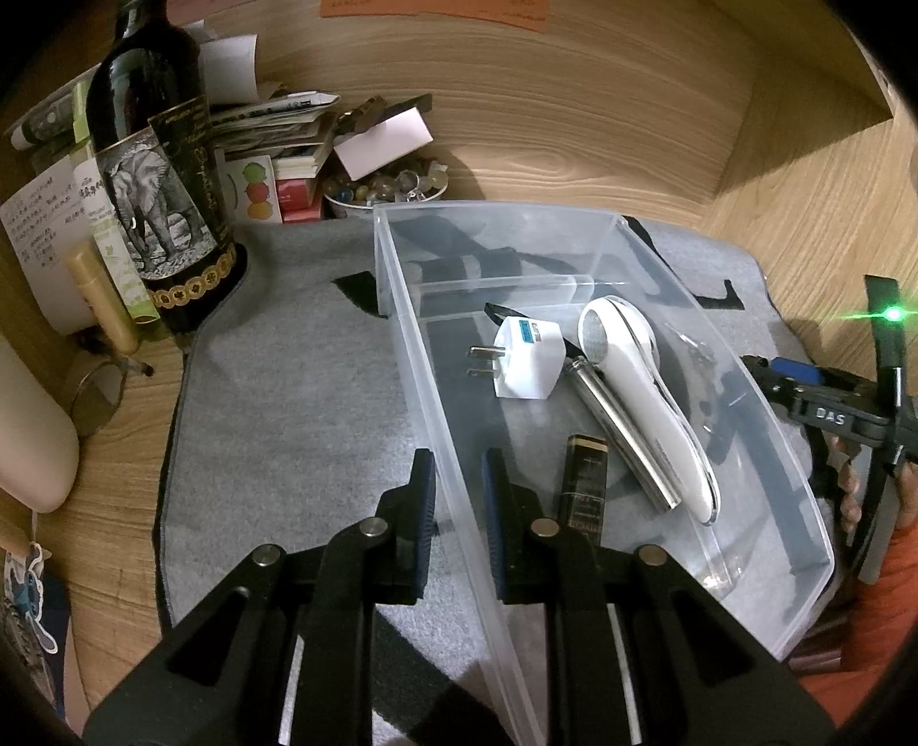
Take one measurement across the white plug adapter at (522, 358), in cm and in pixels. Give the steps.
Actual span ~ 4.4 cm
Edge pixels: (480, 345), (562, 371)
Span in pixels = sqrt((562 - 480)**2 + (371 - 345)**2) = 86 px
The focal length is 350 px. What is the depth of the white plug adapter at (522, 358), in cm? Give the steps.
Distance from the camera = focal length * actual span / span in pixels = 350 * 4.4 / 86 = 17.9 cm
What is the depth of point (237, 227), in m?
0.206
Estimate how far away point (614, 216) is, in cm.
20.1
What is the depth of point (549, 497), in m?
0.161
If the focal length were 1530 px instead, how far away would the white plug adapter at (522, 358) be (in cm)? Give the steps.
Distance from the camera = focal length * actual span / span in pixels = 1530 * 4.4 / 86 = 78.3 cm
